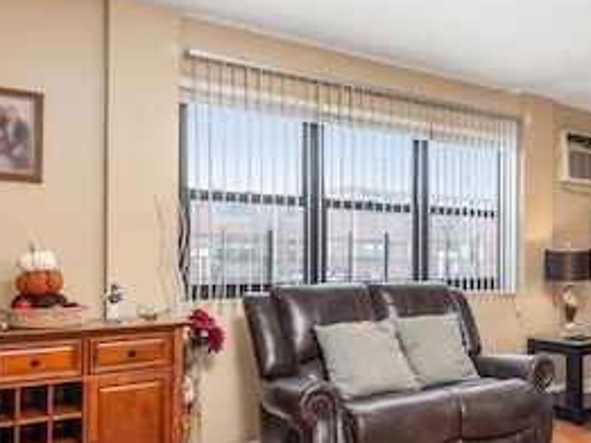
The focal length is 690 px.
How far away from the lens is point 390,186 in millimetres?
4648

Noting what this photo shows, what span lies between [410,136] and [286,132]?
3.02 feet

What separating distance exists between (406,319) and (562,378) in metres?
2.05

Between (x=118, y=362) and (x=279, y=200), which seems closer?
(x=118, y=362)

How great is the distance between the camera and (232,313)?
163 inches

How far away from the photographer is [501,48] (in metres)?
4.15

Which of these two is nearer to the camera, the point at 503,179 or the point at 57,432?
the point at 57,432

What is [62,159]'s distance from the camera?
3.71m

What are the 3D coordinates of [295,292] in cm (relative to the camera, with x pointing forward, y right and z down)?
(389, 3, 40)

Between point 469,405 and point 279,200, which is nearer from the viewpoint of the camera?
point 469,405

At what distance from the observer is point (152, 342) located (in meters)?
3.38

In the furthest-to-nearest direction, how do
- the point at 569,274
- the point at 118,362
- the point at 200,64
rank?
the point at 569,274 > the point at 200,64 > the point at 118,362

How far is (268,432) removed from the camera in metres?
3.65

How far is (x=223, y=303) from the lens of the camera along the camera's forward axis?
4.11m

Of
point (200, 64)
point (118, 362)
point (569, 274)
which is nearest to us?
point (118, 362)

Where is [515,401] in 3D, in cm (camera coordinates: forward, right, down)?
(352, 118, 97)

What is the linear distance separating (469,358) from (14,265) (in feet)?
7.96

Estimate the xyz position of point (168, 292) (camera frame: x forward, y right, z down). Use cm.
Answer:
(389, -62, 38)

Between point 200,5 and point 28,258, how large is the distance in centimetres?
153

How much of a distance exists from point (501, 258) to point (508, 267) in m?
0.09

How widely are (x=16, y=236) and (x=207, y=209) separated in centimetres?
92

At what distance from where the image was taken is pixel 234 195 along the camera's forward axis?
13.6 feet

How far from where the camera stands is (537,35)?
3844 millimetres
